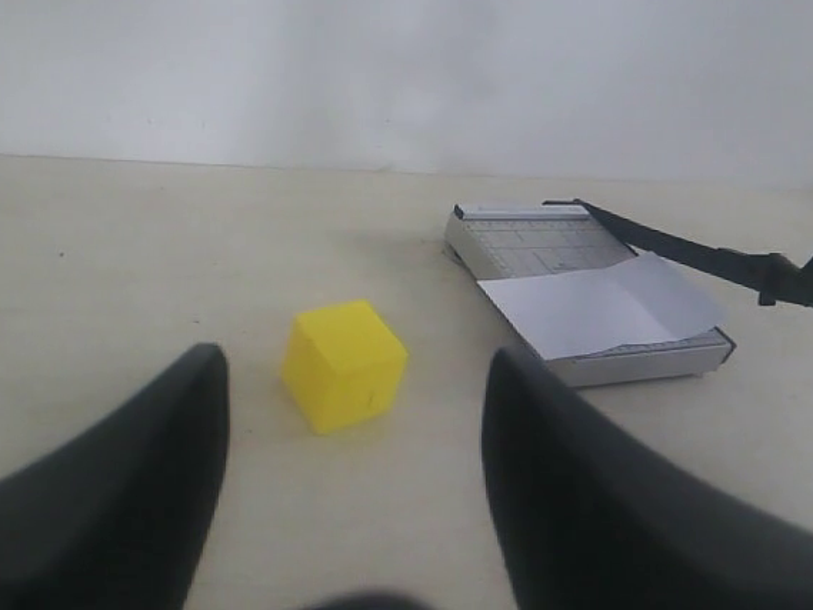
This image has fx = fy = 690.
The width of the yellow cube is 4 in.
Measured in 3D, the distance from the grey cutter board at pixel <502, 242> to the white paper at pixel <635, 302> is 5 in.
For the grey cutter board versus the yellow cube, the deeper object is the grey cutter board.
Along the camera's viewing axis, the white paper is 25 in out.
